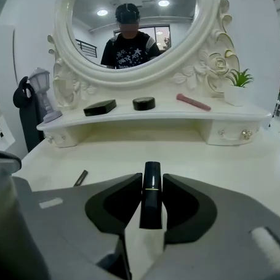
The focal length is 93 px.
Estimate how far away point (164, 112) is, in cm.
17.0
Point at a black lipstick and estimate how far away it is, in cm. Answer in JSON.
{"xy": [150, 196], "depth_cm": 9.2}
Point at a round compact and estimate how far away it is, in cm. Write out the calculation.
Position in the image: (144, 104)
Edge pixels: (133, 104), (154, 102)
Span in the image = sqrt((154 - 133)^2 + (104 - 102)^2) = 21 px
True span ≈ 4.4 cm
Distance from the camera = focal length * true span / span in the image = 93 * 4.4 / 21 = 19.5 cm
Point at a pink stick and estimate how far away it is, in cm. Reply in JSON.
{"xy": [192, 103], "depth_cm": 18.9}
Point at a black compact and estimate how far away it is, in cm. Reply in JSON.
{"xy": [99, 108], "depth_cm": 18.4}
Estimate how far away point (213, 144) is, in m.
0.202
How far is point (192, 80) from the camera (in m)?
0.233
